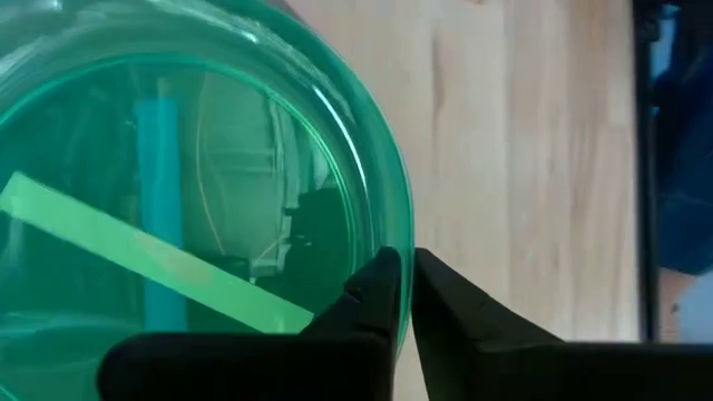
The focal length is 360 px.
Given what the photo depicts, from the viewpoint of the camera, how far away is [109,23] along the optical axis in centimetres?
12.5

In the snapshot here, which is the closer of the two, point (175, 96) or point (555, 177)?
point (175, 96)

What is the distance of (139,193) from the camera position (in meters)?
0.13

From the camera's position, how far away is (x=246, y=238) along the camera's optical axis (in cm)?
14.3

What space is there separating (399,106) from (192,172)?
0.10 meters

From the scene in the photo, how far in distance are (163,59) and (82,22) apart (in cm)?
2.7

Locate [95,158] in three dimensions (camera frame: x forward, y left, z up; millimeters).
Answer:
(130, 96, 17)

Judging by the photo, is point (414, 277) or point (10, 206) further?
point (10, 206)

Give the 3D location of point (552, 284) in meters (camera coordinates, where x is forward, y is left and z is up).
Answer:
(0.199, -0.107, -0.045)

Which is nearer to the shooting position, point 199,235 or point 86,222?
point 86,222

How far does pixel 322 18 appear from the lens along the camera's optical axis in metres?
0.16

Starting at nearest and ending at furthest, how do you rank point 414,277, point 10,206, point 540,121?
point 414,277 → point 10,206 → point 540,121

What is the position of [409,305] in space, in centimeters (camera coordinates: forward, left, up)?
(10.2, -1.4, -2.9)

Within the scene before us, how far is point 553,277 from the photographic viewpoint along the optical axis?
20.0cm

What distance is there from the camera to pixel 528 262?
195 millimetres

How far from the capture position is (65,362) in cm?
12.6

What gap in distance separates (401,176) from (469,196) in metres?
0.04

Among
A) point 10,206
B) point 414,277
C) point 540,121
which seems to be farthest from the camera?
point 540,121

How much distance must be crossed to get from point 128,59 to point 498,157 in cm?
17.1

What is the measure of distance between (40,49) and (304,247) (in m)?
0.11

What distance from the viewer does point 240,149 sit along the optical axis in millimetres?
142

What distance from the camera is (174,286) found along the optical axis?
0.12m

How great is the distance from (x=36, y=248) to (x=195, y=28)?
94 millimetres
